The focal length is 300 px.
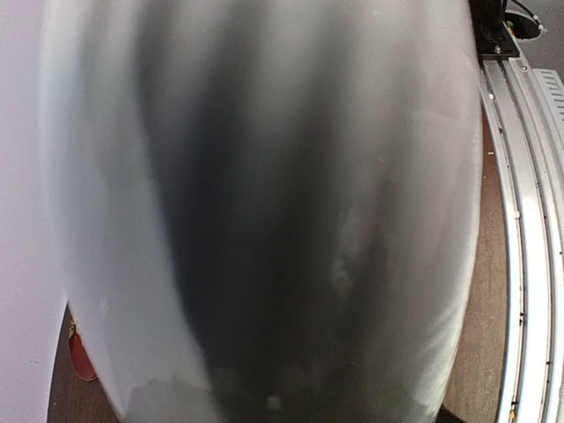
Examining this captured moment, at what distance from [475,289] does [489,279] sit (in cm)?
1.6

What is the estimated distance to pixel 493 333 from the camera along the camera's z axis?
0.661 feet

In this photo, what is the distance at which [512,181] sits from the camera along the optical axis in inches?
9.63

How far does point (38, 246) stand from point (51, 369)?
26.6 centimetres

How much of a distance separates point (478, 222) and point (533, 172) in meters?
0.092

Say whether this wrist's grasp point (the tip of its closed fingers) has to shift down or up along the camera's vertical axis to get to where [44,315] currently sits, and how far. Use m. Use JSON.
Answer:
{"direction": "down", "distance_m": 0.143}

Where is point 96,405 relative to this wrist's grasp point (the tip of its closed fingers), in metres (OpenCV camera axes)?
(-0.309, 0.242, 0.247)

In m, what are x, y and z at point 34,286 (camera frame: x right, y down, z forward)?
(-0.515, 0.134, 0.436)

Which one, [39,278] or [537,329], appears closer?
[537,329]

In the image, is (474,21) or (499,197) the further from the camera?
(474,21)

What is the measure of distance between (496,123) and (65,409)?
2.664 ft

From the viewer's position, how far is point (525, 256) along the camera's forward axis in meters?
0.212

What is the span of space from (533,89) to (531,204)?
172 millimetres

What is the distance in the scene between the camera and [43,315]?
44.7cm

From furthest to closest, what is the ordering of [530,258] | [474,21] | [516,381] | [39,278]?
1. [39,278]
2. [474,21]
3. [530,258]
4. [516,381]

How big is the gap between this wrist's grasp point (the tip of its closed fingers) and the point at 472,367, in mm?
200

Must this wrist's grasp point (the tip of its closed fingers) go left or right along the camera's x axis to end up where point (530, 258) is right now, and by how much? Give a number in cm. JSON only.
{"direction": "right", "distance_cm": 22.1}

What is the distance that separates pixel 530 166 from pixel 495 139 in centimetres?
5.1

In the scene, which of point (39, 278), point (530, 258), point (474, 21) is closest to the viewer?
point (530, 258)

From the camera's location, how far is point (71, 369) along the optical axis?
0.397 metres

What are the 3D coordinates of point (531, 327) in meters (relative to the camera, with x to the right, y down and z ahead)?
(0.210, 0.093, 0.186)

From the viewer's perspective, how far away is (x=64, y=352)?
424mm

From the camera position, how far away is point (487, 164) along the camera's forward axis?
10.34 inches

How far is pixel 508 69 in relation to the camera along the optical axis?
0.951ft

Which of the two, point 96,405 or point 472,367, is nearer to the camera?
point 472,367

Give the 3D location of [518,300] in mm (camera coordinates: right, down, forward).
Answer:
(202, 71, 201)

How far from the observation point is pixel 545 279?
19.5 cm
